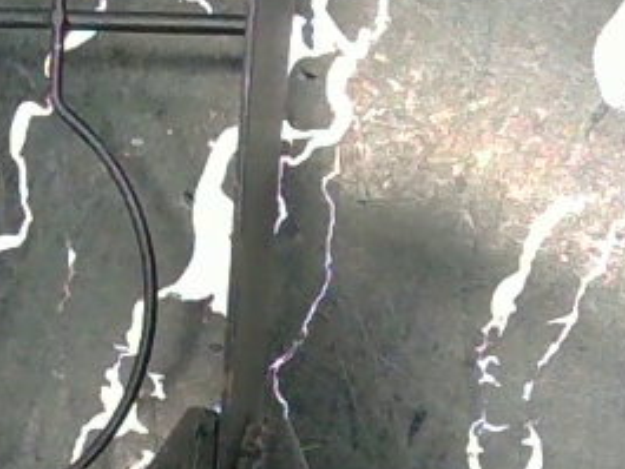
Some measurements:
Question: What depth would a depth sensor at the camera report for pixel (512,53)?
Answer: 0.176 m.

Question: depth of pixel (524,199)
Answer: 0.176 m.

Question: What's the range from the camera to pixel (204,149)?
Answer: 0.180 m.

Question: Tell me the distance from the camera to pixel (20,456).
Answer: 0.183 m.

Question: Say whether pixel (508,380) is located less than 0.08 m from the camera that shot this. (yes/no)
Answer: No.

Question: What depth does the camera see pixel (442,86) at?
Answer: 0.177 m.

Question: Give the 3D distance separating pixel (442,86) and pixel (512,53).
Answer: 0.013 m.

Question: How far into the scene is pixel (175,246), counting from the camera?
Answer: 0.181 m.

